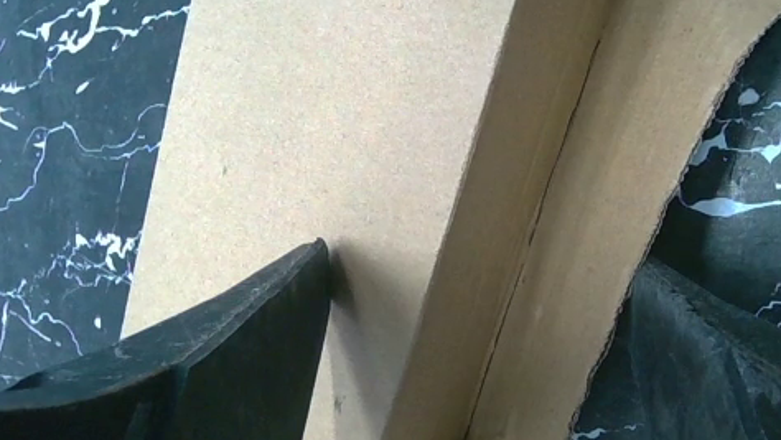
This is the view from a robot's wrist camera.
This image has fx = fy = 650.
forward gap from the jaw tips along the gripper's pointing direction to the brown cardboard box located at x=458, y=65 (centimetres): 2.1
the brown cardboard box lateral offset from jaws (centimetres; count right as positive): -0.3
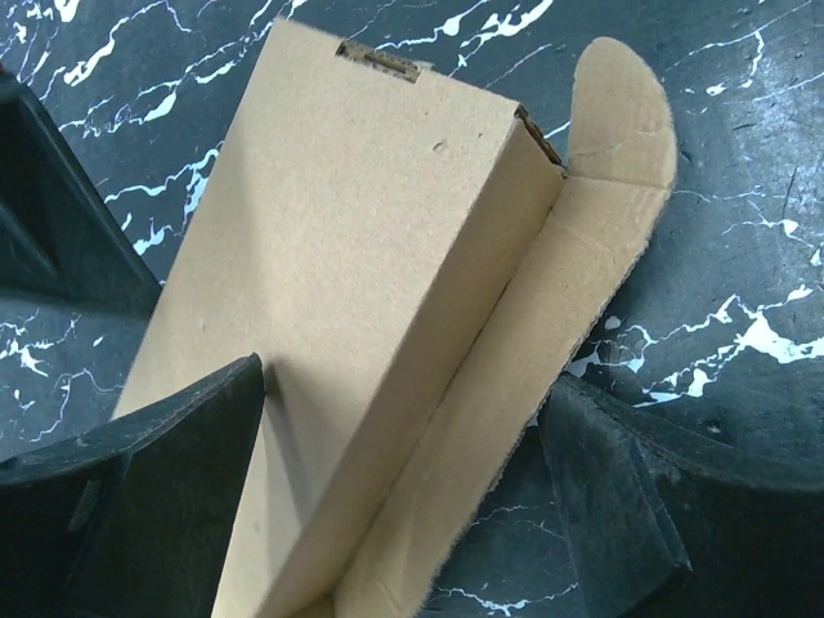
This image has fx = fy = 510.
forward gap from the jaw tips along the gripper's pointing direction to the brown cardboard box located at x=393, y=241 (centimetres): 1.3
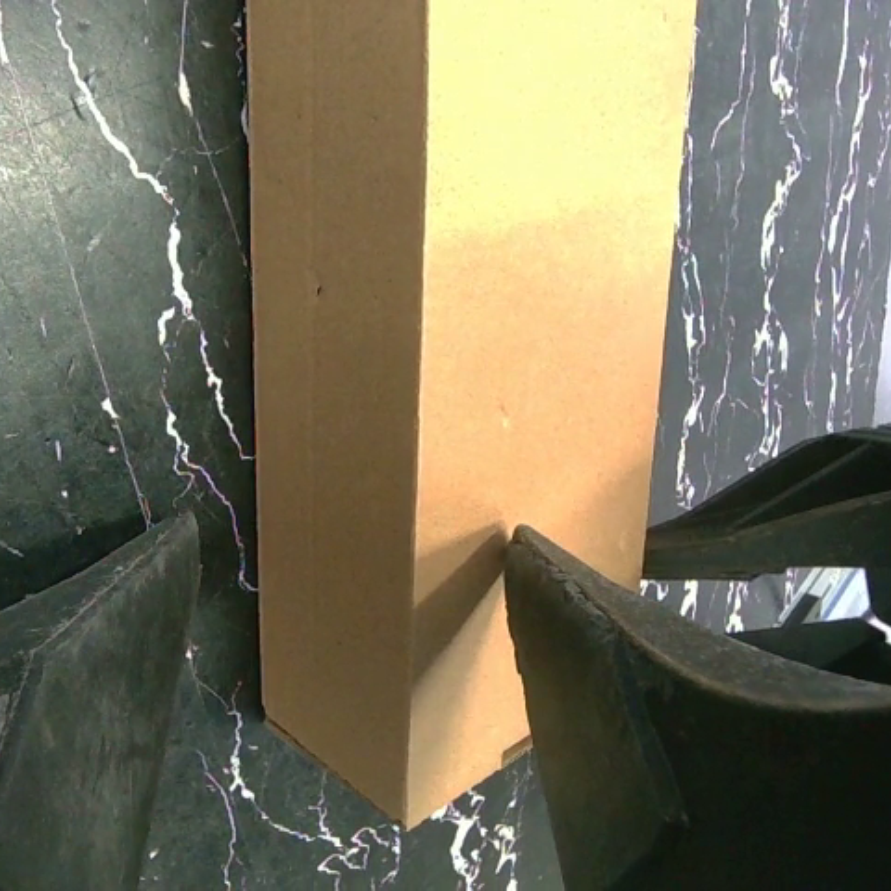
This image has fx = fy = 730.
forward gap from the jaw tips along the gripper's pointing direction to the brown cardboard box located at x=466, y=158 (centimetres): 3.4
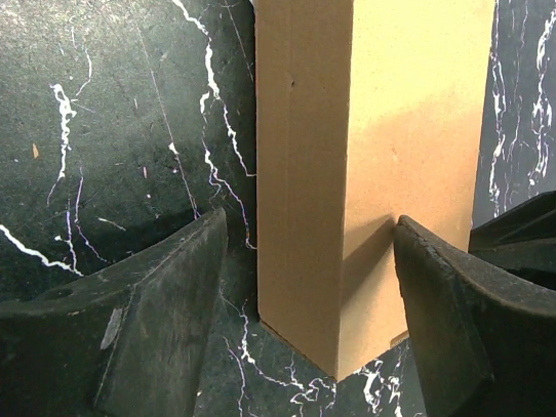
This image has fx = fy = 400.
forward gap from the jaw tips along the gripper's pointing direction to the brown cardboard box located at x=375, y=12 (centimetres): 3.5
